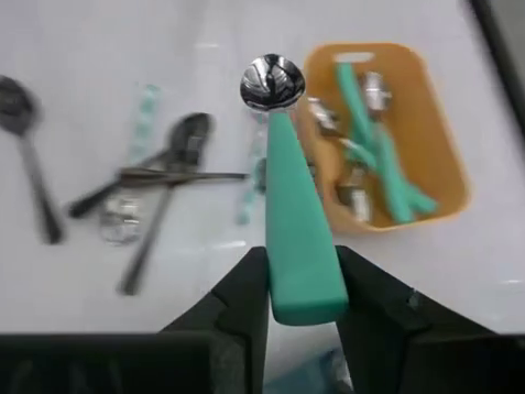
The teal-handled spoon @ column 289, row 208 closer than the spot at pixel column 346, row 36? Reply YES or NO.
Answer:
YES
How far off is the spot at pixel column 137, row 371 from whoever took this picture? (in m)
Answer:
0.035 metres
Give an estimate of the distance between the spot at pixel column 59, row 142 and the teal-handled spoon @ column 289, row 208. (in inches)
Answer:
13.1 inches
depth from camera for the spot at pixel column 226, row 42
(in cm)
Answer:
44.5 centimetres
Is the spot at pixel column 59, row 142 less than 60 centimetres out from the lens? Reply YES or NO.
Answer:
YES
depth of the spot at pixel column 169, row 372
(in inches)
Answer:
1.4 inches
